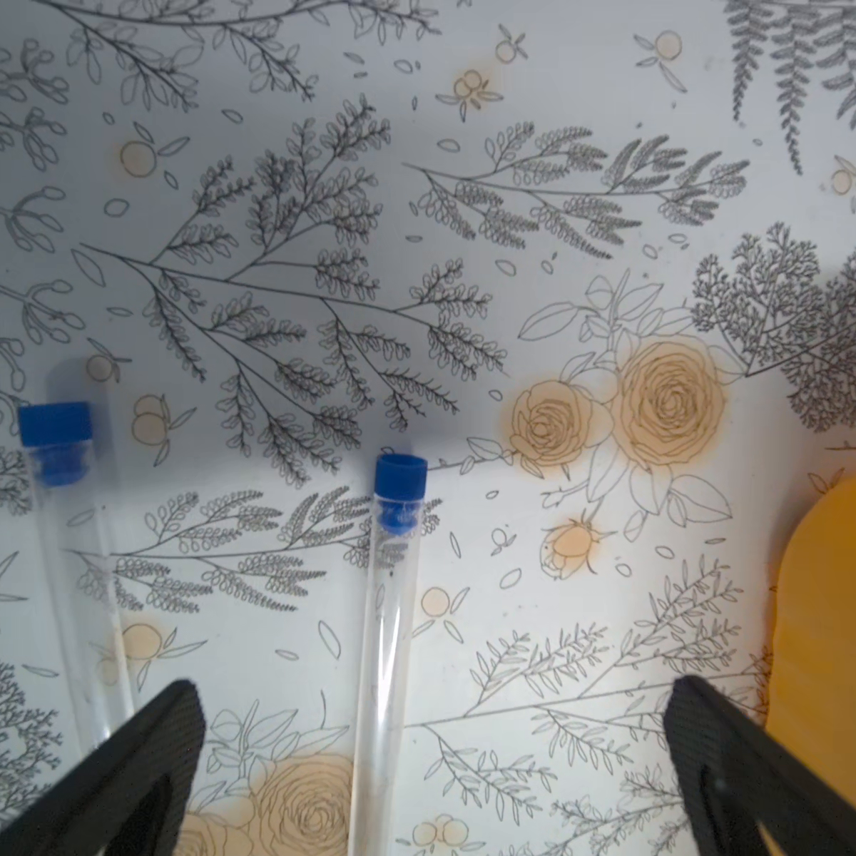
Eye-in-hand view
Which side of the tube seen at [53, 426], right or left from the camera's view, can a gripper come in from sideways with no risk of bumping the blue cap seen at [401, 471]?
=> left
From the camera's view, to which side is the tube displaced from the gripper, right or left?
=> left
